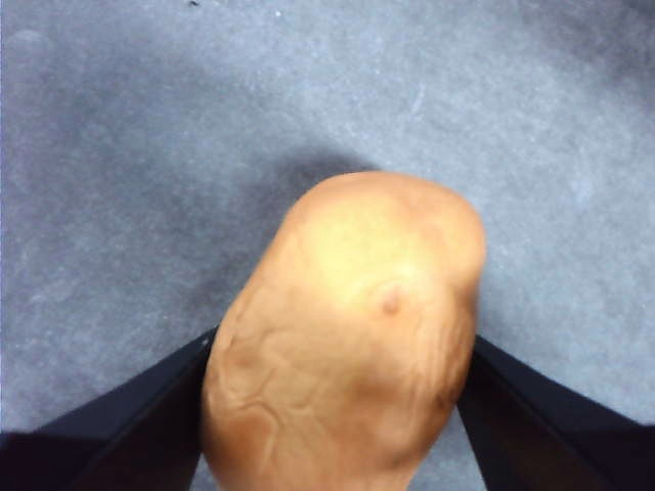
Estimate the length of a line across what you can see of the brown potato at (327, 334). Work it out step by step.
Physical size ≈ 5.5 cm
Opposite edges: (222, 321), (470, 352)
Apparent size = sqrt((470 - 222)^2 + (352 - 321)^2) = 250 px
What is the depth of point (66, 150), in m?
0.159
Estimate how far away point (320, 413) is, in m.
0.087
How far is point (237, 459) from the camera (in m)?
0.090
